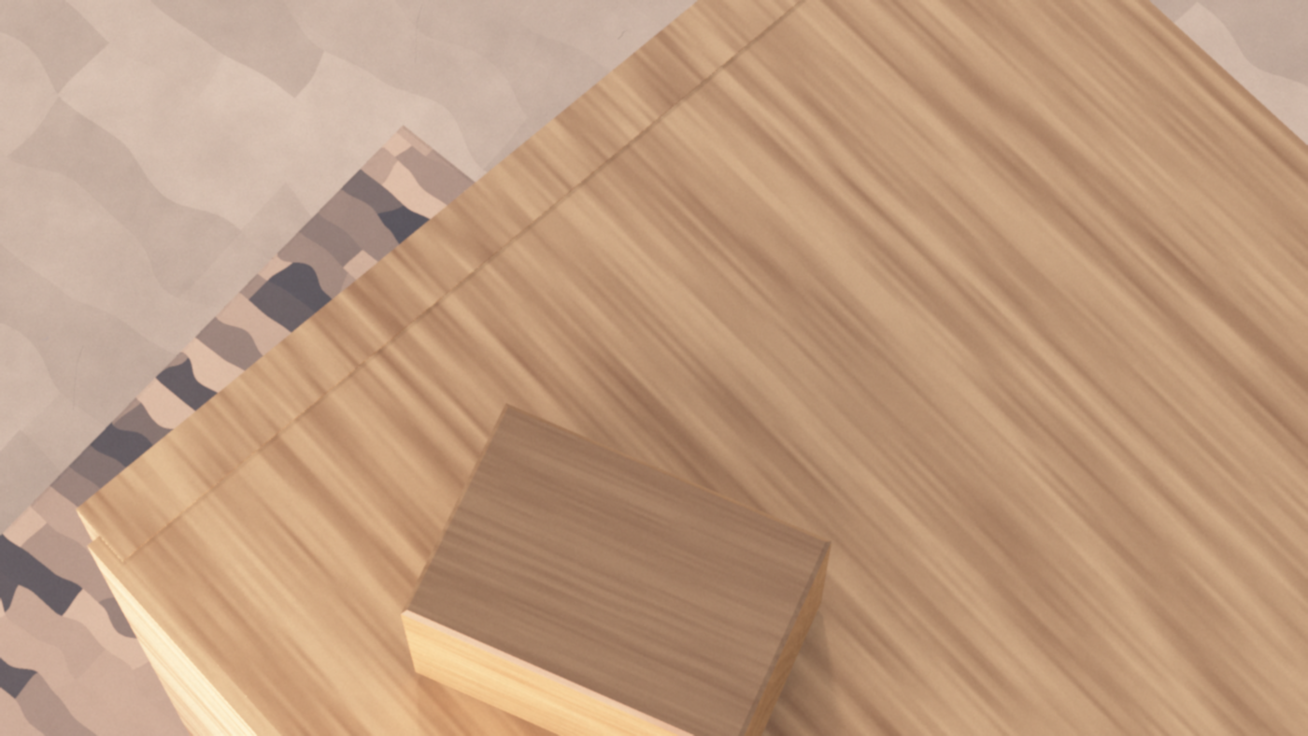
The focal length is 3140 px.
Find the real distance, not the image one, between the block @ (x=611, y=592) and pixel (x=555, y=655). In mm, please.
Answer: roughly 18 millimeters
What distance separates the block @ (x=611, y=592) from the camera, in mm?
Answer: roughly 654 millimeters
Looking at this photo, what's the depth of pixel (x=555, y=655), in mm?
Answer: roughly 649 millimeters
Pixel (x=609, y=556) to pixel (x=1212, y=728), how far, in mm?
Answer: roughly 143 millimeters
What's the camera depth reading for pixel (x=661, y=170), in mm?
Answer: roughly 741 millimeters
